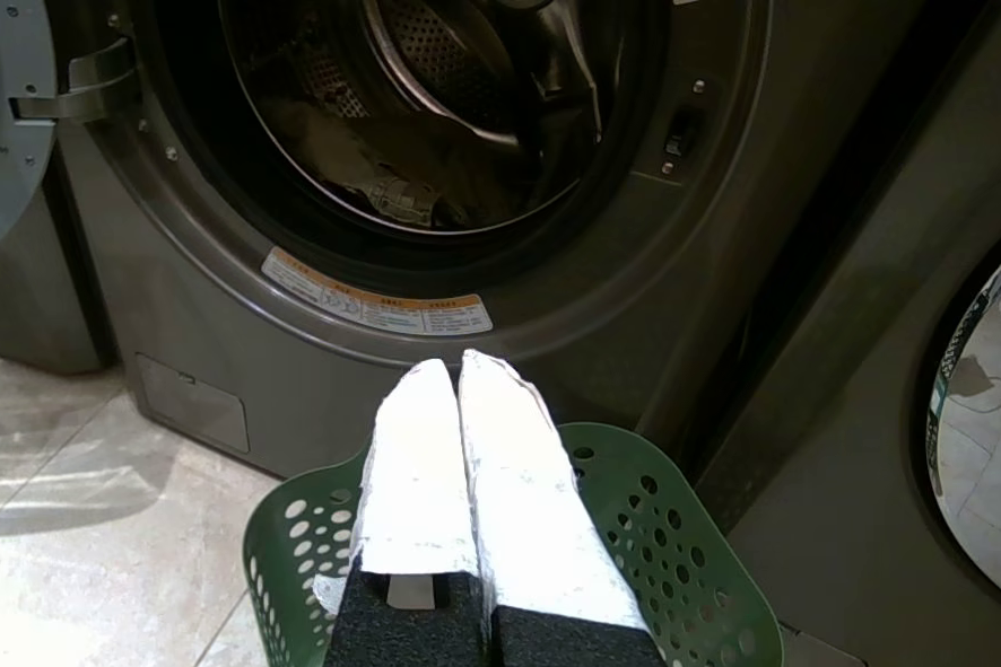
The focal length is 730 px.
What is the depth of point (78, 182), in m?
0.740
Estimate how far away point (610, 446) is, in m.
0.689
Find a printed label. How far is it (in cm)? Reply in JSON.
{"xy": [415, 317], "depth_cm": 72.7}
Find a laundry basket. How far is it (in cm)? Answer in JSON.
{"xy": [701, 599], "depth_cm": 65.0}
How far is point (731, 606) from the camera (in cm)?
62.2
